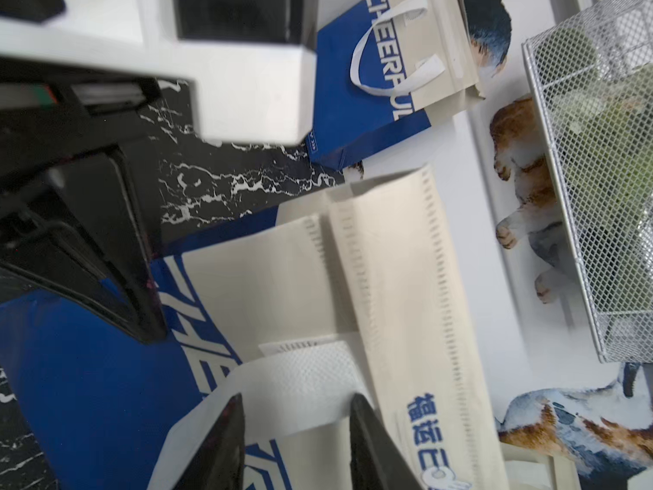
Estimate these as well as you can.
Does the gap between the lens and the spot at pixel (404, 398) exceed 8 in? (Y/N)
N.

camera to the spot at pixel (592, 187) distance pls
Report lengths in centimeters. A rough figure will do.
38 cm.

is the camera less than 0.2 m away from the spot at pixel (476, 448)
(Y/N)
Y.

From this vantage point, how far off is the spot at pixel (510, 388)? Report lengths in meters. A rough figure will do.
0.56 m.

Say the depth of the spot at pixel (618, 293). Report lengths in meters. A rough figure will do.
0.37 m.

